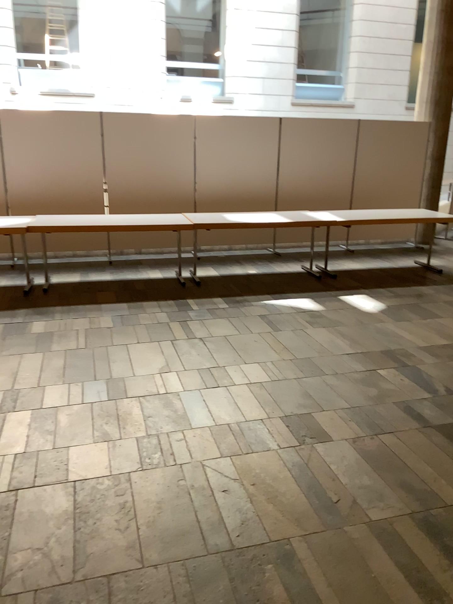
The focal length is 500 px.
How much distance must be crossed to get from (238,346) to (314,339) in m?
0.65

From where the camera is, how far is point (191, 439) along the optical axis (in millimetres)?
2730

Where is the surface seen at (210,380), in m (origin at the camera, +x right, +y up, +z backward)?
(-0.11, -0.58, -3.42)

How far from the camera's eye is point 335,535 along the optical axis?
205 centimetres

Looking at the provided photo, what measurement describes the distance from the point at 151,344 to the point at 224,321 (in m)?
0.83

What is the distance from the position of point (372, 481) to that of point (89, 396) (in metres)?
1.76

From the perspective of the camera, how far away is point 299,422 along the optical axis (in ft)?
9.52

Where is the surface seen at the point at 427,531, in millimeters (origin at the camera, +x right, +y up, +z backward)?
(838, -979, -2084)

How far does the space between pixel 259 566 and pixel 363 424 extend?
1.22m

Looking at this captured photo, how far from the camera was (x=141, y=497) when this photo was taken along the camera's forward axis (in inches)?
89.1

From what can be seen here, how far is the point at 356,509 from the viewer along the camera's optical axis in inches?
86.6

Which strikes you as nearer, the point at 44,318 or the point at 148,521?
the point at 148,521

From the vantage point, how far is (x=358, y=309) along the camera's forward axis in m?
4.92

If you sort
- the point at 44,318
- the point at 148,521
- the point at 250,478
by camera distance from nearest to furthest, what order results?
the point at 148,521 < the point at 250,478 < the point at 44,318

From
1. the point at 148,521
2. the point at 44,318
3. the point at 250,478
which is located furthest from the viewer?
the point at 44,318

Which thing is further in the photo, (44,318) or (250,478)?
(44,318)

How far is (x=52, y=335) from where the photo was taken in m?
4.14

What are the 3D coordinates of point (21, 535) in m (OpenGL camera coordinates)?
(-0.83, -0.98, -2.04)

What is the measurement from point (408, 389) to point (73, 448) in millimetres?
2137

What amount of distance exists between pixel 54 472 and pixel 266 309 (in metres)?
2.85

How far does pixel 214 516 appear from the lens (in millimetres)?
2152

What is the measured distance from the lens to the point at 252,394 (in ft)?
10.6
